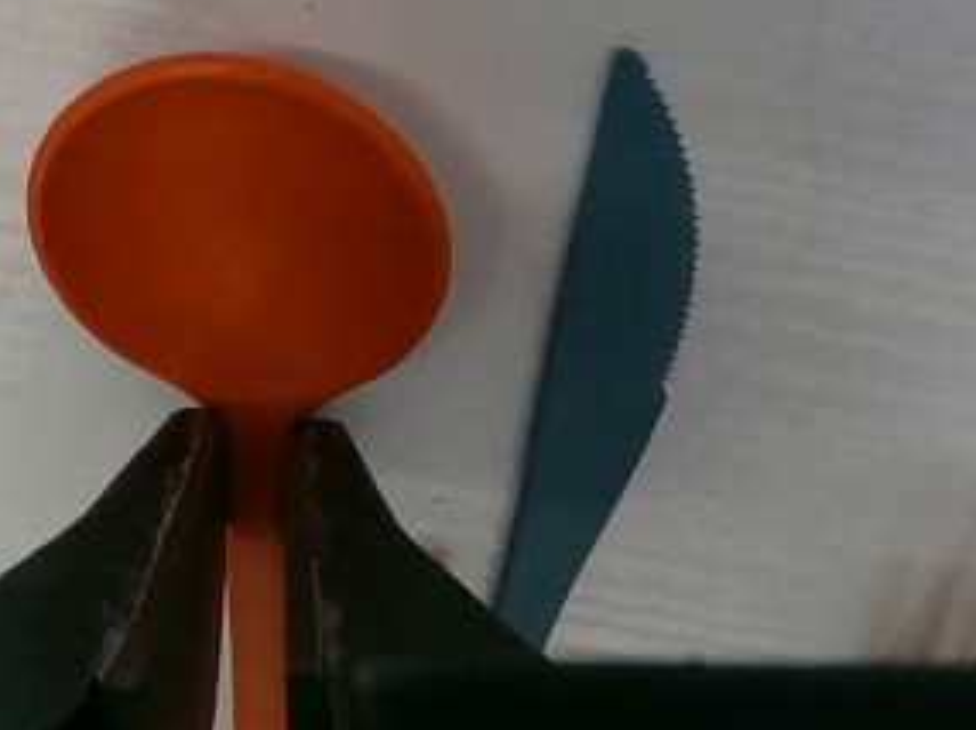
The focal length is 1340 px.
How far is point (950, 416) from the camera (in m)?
0.144
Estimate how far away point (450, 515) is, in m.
0.154
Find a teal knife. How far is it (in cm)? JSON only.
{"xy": [631, 251], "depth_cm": 13.8}
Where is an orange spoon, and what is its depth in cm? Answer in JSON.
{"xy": [241, 227], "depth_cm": 13.2}
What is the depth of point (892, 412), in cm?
14.4
